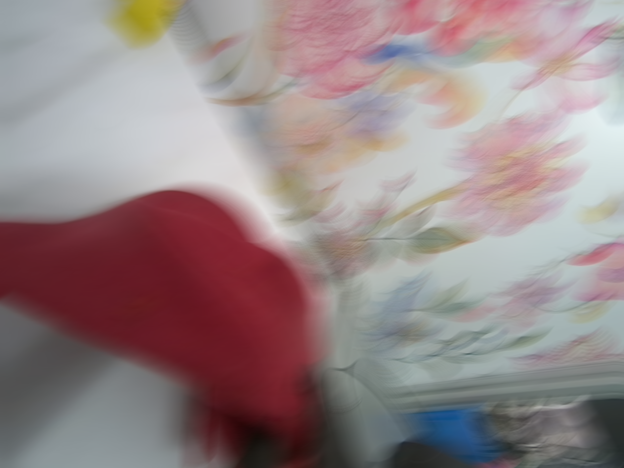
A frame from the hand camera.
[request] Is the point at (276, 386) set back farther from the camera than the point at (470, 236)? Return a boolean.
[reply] False
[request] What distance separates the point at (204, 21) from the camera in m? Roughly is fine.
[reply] 0.37
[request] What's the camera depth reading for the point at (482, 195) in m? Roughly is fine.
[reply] 0.39
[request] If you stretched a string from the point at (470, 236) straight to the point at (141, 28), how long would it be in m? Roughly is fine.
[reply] 0.48
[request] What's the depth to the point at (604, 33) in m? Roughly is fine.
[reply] 0.29
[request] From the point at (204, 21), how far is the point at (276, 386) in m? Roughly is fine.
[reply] 0.47
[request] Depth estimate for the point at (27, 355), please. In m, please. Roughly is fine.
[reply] 0.12
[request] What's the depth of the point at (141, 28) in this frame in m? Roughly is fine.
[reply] 0.24
